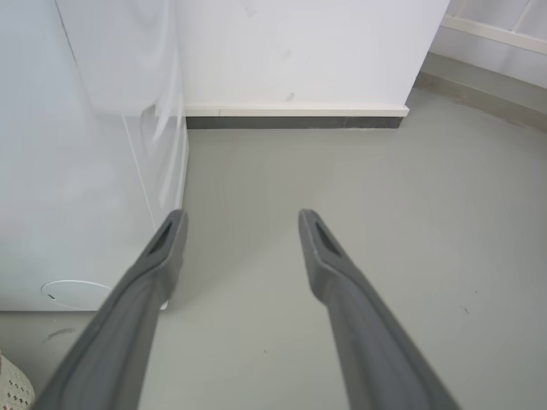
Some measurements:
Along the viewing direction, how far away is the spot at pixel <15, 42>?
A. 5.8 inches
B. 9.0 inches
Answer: A
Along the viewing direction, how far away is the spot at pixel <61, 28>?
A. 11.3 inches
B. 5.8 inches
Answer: B
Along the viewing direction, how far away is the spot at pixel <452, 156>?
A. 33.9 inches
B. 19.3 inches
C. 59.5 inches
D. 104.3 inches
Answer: A
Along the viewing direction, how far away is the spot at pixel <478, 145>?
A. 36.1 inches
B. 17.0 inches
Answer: A
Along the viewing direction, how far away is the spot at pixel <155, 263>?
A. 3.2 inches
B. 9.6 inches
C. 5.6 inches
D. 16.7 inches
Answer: A
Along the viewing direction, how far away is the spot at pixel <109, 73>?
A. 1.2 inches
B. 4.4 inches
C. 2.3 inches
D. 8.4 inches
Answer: D
